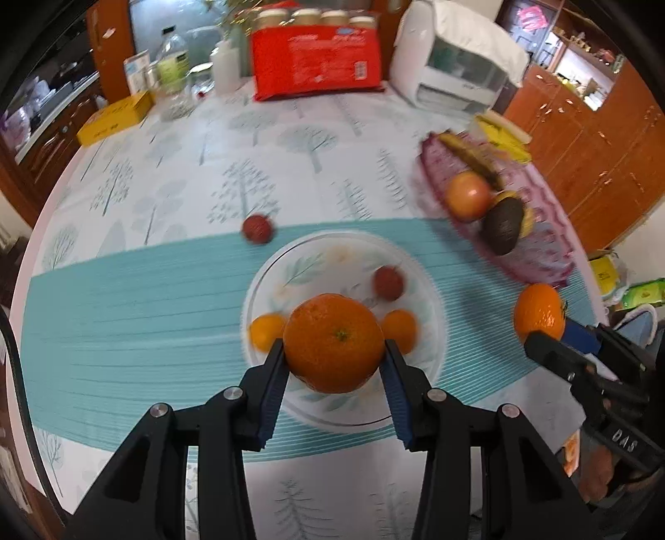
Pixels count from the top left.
Q: Looking at this photo, what's the depth of the red lychee seen at 389,283 in cm? Leave out the unit.
A: 23.3
Q: Depth reading at the point at 311,263 in cm? Leave out the unit.
A: 25.7
Q: Of the two, the white leaf-print circle seen at 414,293 and the red packet seen at 316,62, which one is farther back?
A: red packet
